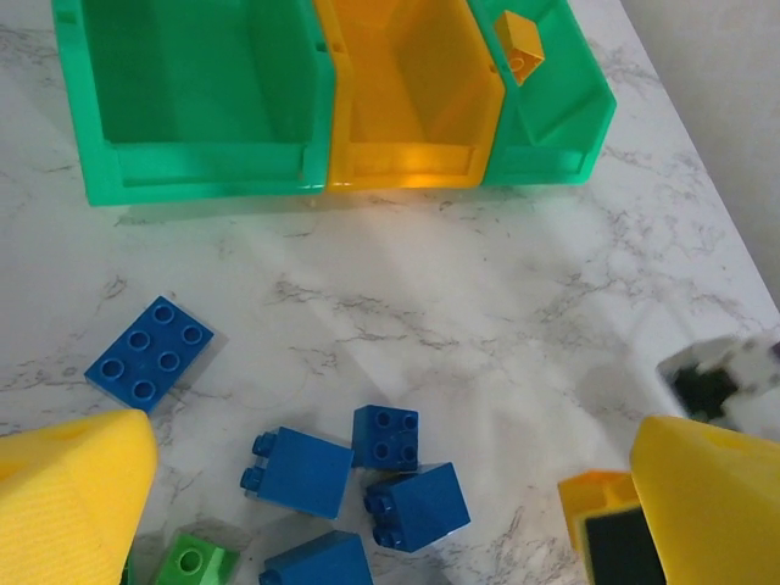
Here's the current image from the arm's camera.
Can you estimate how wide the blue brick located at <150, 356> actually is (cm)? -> Somewhere near 3.1 centimeters.
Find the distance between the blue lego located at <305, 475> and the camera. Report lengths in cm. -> I'd say 21.6 centimeters.
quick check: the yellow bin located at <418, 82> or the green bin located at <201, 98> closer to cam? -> The green bin, I think.
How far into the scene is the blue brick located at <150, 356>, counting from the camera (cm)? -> Its depth is about 21.5 centimeters.
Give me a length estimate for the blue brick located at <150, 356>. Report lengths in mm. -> Estimated 46 millimeters.
